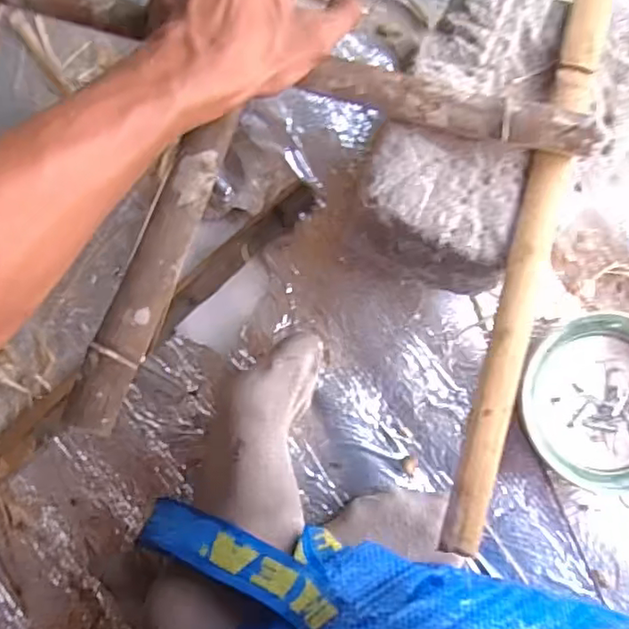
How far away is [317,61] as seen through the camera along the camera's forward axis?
37.5 cm

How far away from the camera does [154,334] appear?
365mm

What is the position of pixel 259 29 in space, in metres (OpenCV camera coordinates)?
(-0.032, -0.164, 0.348)

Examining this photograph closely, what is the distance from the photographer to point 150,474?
17.91 inches

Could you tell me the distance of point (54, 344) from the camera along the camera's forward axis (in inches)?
18.18

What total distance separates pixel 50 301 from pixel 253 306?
0.158 m

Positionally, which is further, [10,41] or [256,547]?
[10,41]

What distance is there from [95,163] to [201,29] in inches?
4.20

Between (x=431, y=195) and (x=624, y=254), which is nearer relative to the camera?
(x=431, y=195)

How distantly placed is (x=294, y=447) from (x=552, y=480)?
0.197 meters

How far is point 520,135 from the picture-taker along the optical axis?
1.239ft

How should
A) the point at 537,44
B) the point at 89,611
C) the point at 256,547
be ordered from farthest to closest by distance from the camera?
the point at 89,611, the point at 537,44, the point at 256,547

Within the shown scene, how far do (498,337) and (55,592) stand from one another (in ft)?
1.247

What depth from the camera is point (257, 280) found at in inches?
18.27

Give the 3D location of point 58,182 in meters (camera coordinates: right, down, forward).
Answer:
(-0.114, -0.058, 0.263)

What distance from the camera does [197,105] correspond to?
31.8 cm

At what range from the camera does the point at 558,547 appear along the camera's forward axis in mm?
450

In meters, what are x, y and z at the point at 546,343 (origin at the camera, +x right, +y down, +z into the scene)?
(0.173, 0.022, 0.450)

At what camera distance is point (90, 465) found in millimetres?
457

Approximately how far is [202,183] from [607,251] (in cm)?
32.4

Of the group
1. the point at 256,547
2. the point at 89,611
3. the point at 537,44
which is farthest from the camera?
the point at 89,611

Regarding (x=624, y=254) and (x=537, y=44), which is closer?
(x=537, y=44)

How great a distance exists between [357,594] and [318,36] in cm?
34.2
